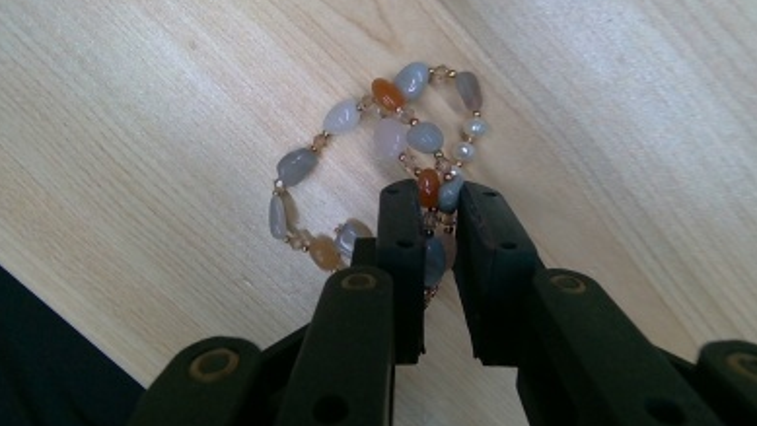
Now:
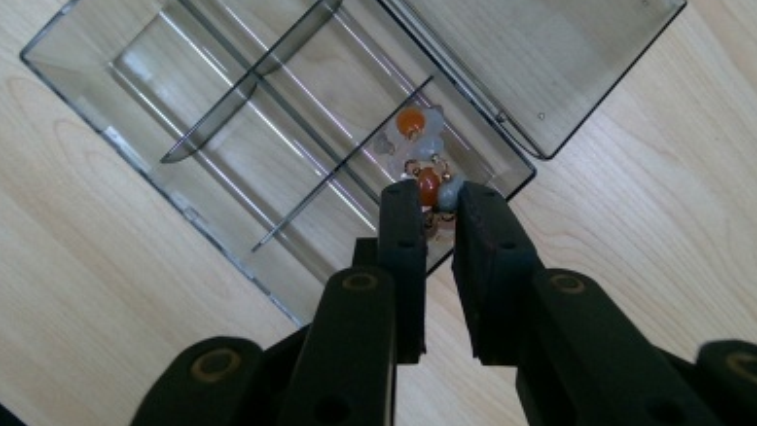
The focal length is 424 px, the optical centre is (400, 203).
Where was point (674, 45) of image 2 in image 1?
out of view
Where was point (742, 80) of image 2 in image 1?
out of view
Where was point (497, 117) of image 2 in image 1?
out of view
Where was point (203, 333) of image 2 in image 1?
out of view
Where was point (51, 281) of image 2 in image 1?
out of view
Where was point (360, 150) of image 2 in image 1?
out of view
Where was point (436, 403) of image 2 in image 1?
[697, 143]
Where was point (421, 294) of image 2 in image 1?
on the gripper
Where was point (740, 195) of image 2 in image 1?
out of view
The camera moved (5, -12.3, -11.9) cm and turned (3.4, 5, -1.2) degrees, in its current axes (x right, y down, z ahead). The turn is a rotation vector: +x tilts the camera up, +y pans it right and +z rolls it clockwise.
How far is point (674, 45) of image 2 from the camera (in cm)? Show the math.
In image 1: out of view, so can't triangulate
Depth by eye: about 22.1 cm
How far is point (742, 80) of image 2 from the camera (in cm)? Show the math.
In image 1: out of view, so can't triangulate
Depth by eye: about 22.5 cm
